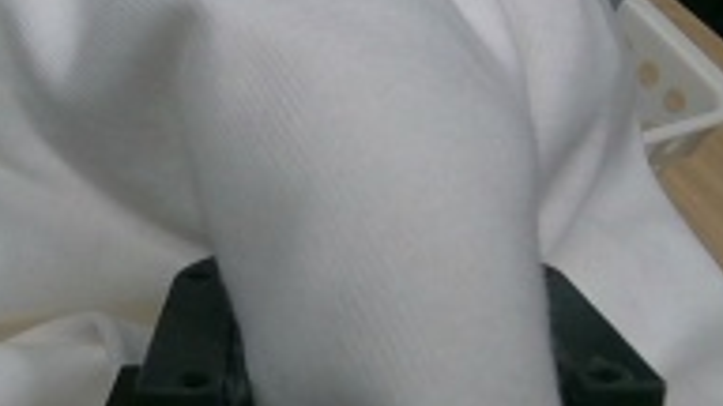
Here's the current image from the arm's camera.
dist the cloth at x=321, y=186 to the spot at pixel x=88, y=163: 3.7 cm
the spot at pixel x=88, y=163 observed depth: 9.5 cm
3D distance between the spot at pixel x=299, y=351 and the spot at pixel x=690, y=31: 47.4 cm
measured distance the spot at pixel x=370, y=340 to the spot at pixel x=408, y=125: 2.0 cm
